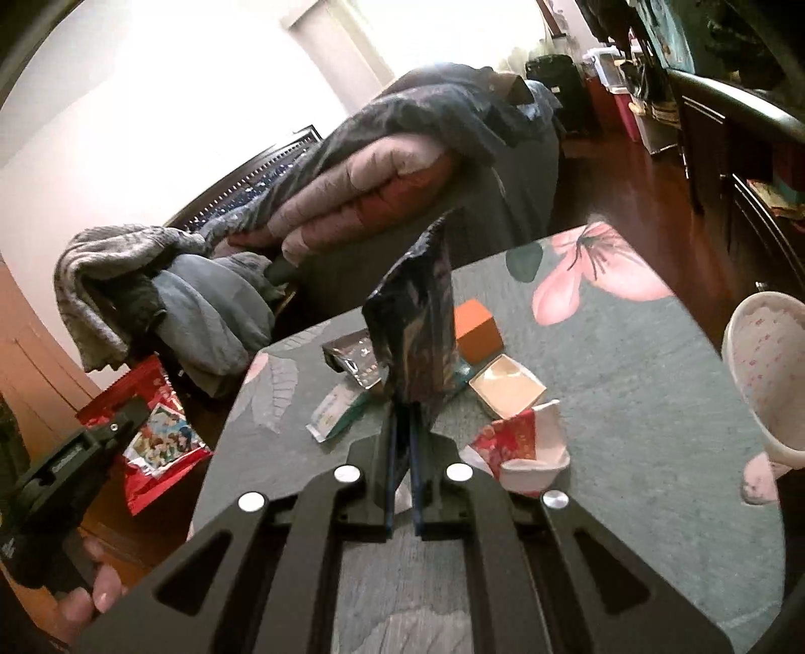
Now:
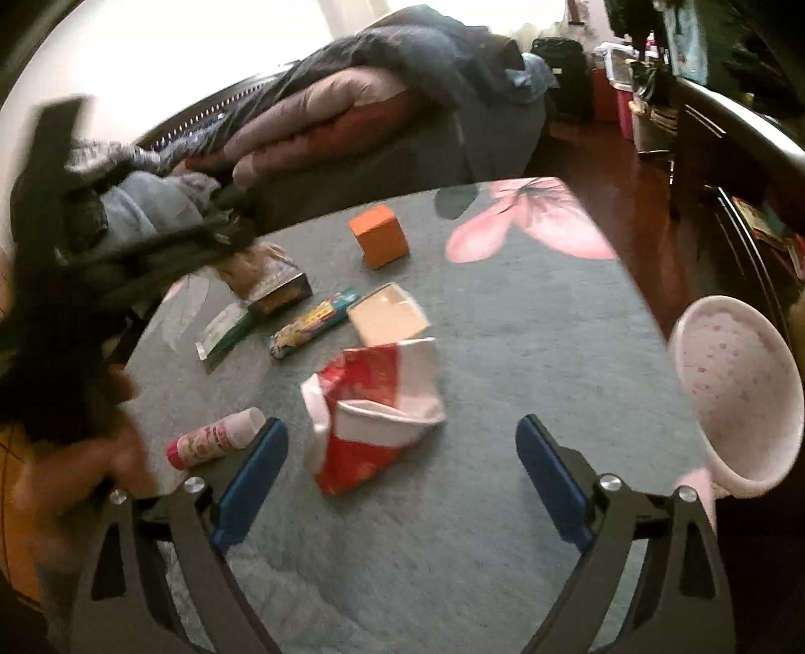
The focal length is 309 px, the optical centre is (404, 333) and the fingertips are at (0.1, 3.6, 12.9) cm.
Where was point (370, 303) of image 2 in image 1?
[489, 377]
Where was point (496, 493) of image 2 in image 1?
[623, 511]
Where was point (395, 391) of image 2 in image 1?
[535, 447]
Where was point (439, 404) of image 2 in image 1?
[565, 450]
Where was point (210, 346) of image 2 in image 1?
[326, 428]
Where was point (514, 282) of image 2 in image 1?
[598, 336]
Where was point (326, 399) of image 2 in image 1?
[489, 465]
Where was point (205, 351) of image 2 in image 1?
[321, 434]
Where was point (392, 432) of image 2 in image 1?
[539, 479]
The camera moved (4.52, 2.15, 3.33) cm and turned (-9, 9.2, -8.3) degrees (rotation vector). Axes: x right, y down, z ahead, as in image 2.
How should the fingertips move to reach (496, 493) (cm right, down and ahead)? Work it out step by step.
Same point in image 1: (623, 511)
Lens distortion: too large to triangulate
Depth by eye: about 12.1 cm
Right of the camera: about 4.2 cm
Down from the camera: about 7.2 cm
From the fingertips = (right, down, depth) - fingertips = (4.2, 7.2, 12.1) - (0.1, 3.6, 12.9) = (4.1, 3.6, -0.8) cm
Is that point where the fingertips would close? no
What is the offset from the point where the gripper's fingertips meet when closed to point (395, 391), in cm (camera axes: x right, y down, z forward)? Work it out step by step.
Same point in image 1: (535, 447)
Lens distortion: too large to triangulate
Depth by eye: about 14.6 cm
Right of the camera = (x - centre x) * depth / focal length = (395 - 404) * 14.6 / 309 = -0.4 cm
Down from the camera = (y - centre y) * depth / focal length = (391 - 333) * 14.6 / 309 = 2.7 cm
From the fingertips = (right, down, depth) - fingertips = (-0.4, 2.7, 14.6) - (0.1, 3.6, 12.9) = (-0.5, -0.9, 1.7) cm
Is that point where the fingertips would close? no
